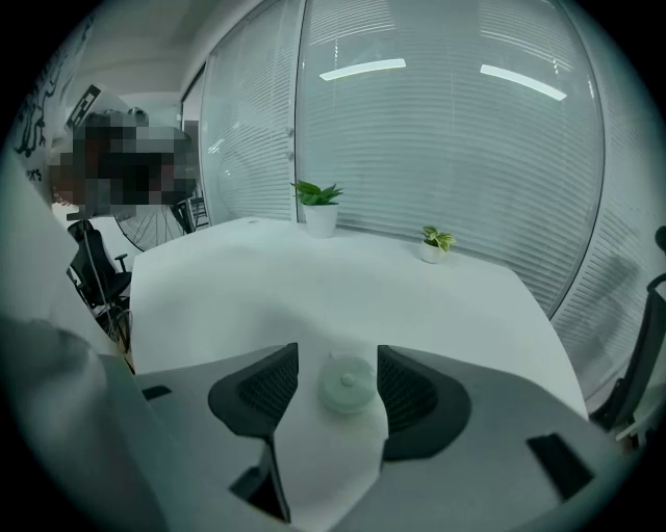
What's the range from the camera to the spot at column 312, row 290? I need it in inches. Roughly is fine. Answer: Estimated at 10 in.
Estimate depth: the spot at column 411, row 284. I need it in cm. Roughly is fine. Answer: The spot at column 411, row 284 sits about 26 cm away.
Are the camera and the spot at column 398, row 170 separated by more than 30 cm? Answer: Yes.
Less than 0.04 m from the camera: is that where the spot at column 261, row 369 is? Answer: No.
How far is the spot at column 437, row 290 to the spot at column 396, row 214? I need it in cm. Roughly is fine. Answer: Approximately 31 cm.
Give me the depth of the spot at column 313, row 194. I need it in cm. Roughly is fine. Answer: The spot at column 313, row 194 sits about 39 cm away.
